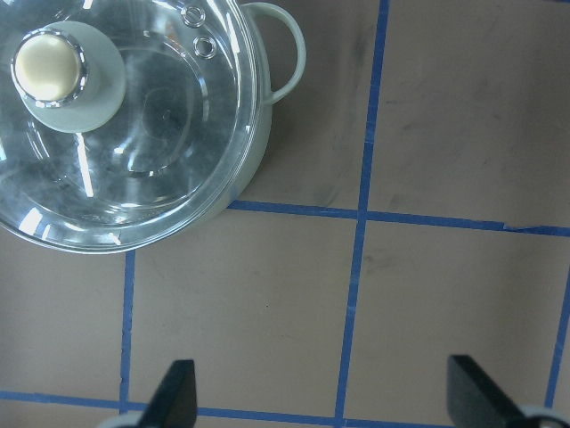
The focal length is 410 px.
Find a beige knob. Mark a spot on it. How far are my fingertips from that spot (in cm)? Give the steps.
Where the fingertips would meet: pixel (318, 366), depth ≈ 16.0 cm
Beige knob: pixel (46, 62), depth ≈ 23.1 cm
Forward = object depth - fingertip depth = 23.1 - 16.0 = 7.1 cm
Right of the fingertips ≈ -14.8 cm
Down from the fingertips ≈ -14.4 cm
Distance = sqrt(forward^2 + right^2 + down^2) = sqrt(7.1^2 + (-14.8)^2 + (-14.4)^2) = 21.8 cm
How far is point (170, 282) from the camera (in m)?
0.446
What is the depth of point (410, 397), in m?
0.464
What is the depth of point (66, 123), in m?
0.258
